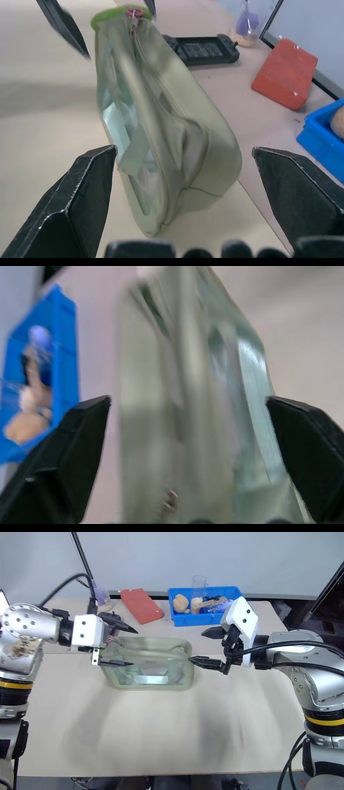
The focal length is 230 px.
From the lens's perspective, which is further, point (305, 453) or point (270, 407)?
point (270, 407)

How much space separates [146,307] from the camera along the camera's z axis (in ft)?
0.514

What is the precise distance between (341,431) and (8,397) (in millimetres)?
577

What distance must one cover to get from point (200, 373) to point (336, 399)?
0.170m

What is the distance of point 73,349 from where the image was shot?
486 millimetres

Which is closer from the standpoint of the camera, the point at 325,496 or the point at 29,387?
the point at 325,496

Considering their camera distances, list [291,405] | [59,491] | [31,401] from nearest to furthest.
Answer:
[59,491]
[291,405]
[31,401]

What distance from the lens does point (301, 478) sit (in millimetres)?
79

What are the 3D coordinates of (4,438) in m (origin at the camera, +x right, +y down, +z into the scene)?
(-0.370, 0.096, 0.505)

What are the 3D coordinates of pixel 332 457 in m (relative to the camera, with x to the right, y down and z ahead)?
(0.045, 0.018, 0.065)

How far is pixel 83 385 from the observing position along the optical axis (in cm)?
45.9

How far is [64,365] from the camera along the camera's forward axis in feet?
1.466

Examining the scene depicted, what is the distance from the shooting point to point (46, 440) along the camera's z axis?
6.7 cm

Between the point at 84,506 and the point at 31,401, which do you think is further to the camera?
the point at 31,401

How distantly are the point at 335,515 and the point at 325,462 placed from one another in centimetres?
1.4

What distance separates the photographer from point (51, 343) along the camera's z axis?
0.523 m

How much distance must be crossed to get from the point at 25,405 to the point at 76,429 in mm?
524

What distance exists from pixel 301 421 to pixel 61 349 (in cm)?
47.1

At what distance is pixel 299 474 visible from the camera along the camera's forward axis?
0.263 feet

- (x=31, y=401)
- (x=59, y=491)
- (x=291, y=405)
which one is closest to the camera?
(x=59, y=491)

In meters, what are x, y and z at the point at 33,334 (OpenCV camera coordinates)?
(-0.332, -0.146, 0.545)

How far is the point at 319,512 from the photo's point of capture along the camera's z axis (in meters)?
0.070
